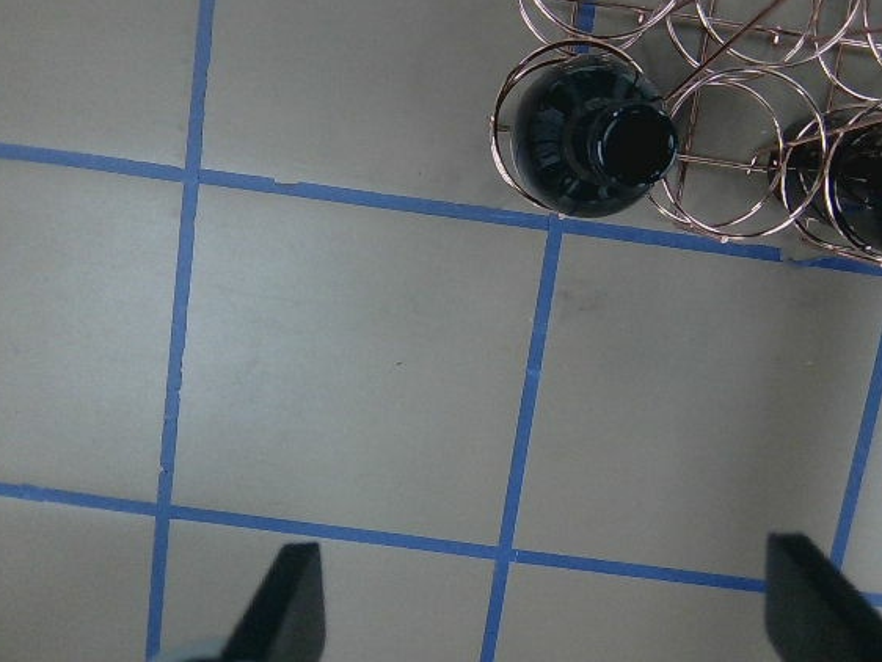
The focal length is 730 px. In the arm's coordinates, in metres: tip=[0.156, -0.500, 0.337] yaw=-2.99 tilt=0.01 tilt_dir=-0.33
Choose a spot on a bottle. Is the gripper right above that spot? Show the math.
Bottle: pixel (595, 135)
Where the gripper would land: (507, 325)
Offset right in the image ≈ 0.023 m
Offset up in the image ≈ 0.100 m
Image right, in the arm's axes = (cos(yaw), sin(yaw)) = (cos(-2.99), sin(-2.99)) = (-0.989, -0.151)
Image up, in the arm's axes = (-sin(yaw), cos(yaw)) = (0.151, -0.989)
Move = offset right × image right + offset up × image up = 0.023 × (-0.989, -0.151) + 0.100 × (0.151, -0.989) = (-0.008, -0.102) m
New position = tip + move = (0.156, -0.500) + (-0.008, -0.102) = (0.148, -0.602) m
Distance to move = √((-0.008)² + (-0.102)²) = 0.102 m
Lined up (within 0.02 m)? 0.102 ≥ 0.02, so no
